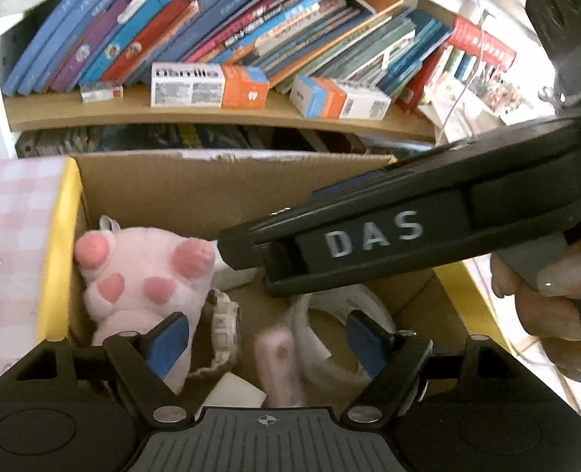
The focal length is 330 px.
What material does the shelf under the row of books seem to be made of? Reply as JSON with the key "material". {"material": "wood"}
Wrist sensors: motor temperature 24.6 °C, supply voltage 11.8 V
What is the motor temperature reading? The motor temperature is 24.6 °C.
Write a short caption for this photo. Gripper over a box of odds and ends
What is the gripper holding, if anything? Nothing
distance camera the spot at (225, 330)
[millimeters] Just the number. 198
